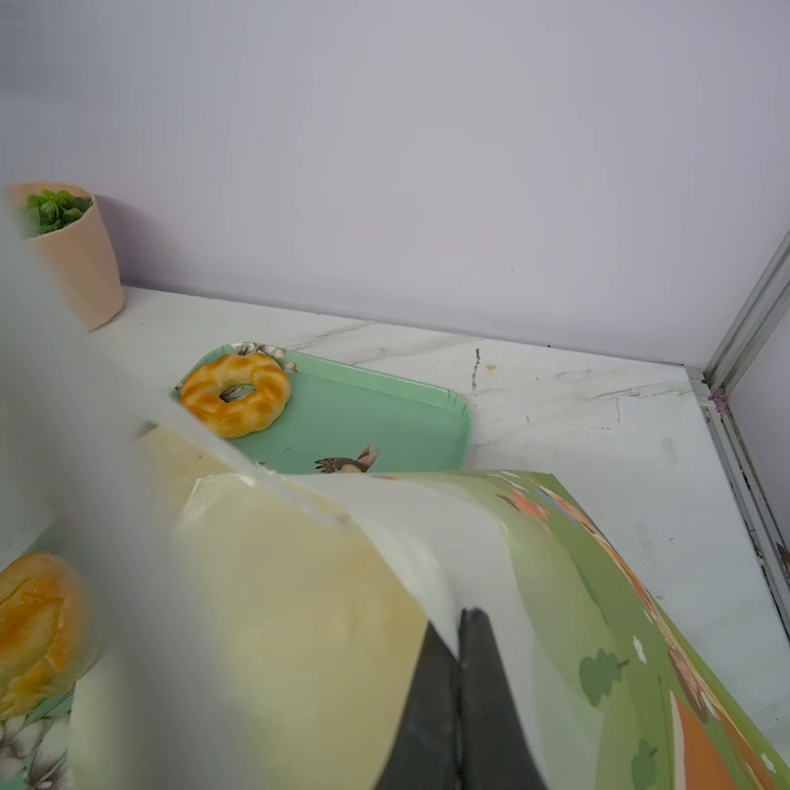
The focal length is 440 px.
camera-to-donut seen at column 236, row 418 distance - 42.6 cm
the donut seen at column 236, row 418 est. width - 9.3 cm
